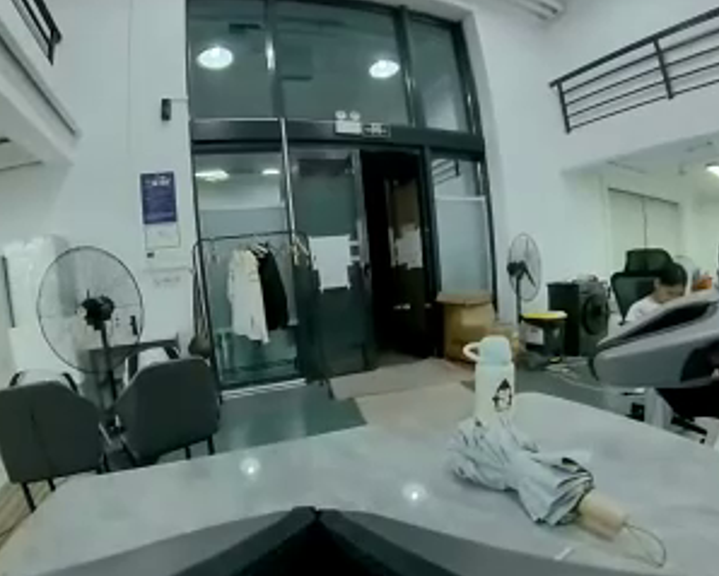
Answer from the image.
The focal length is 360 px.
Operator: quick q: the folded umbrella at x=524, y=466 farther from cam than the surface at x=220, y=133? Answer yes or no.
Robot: No
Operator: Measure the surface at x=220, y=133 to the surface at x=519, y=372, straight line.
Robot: 368cm
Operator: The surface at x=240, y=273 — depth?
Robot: 294cm
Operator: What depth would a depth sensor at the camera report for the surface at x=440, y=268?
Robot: 420cm
